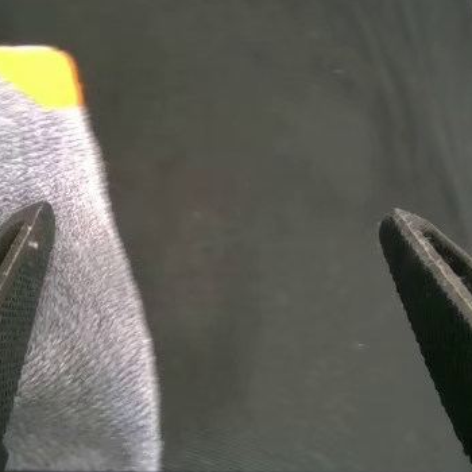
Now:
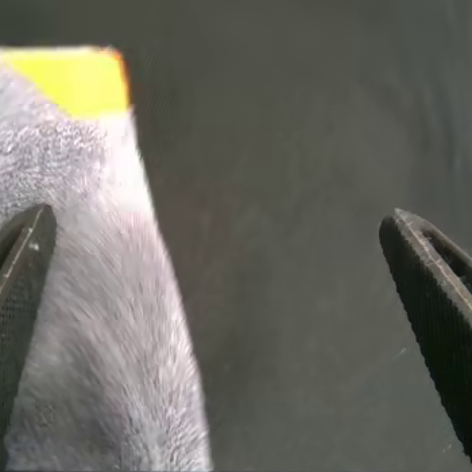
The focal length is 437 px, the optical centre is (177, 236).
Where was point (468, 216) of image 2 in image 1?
[432, 202]
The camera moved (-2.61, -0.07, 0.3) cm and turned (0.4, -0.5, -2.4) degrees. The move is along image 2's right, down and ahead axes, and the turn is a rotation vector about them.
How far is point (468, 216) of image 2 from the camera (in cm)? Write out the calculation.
Match in image 1: (432, 202)
Lens distortion: small
With the camera's turn undone = (432, 202) rotated by (-0.4, 0.5, 2.4) degrees = (438, 216)
Shift in x = 438 - 468 = -30 px
Pixels from centre = 438 - 177 = 261 px
Depth = (focal length * move right - pixels from centre * move ahead) / shift = (437 * (-2.61) - 261 * 0.3) / (-30) = (-1140.57 - 78.3) / (-30) = -1218.87 / (-30) = 40.6 cm
